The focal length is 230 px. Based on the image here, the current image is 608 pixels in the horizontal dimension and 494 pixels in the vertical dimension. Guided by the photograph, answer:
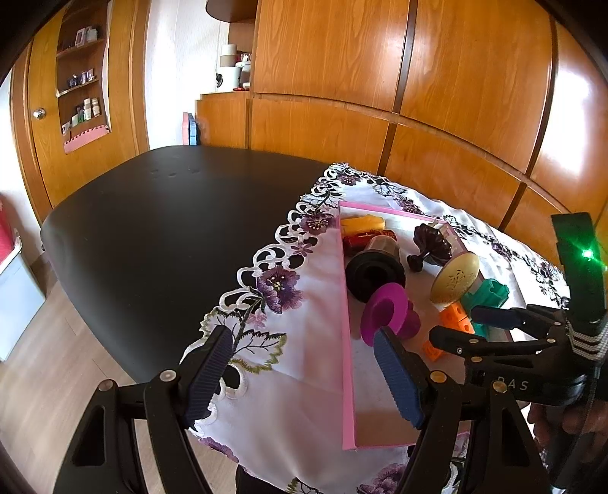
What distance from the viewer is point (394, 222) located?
1.050ft

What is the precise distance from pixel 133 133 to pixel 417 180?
1.767m

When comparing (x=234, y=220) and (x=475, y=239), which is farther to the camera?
(x=475, y=239)

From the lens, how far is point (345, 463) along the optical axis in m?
0.118

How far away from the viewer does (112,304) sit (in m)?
0.192

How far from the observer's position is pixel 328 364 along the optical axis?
0.173 meters

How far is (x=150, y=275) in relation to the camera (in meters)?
0.225

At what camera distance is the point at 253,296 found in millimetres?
218

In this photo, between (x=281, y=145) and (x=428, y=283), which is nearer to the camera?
(x=428, y=283)

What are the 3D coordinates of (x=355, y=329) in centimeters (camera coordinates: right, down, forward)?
(4.7, 5.6, 19.8)

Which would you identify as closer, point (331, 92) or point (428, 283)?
point (428, 283)

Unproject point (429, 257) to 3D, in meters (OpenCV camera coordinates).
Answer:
(0.159, -0.010, 0.260)

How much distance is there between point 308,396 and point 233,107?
0.699 meters

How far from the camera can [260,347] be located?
0.584ft

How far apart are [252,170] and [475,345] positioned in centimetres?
47.4

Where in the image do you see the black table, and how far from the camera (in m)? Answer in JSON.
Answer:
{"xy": [160, 213], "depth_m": 0.317}

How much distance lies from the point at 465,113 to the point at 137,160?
887mm

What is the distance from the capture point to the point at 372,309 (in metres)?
0.190
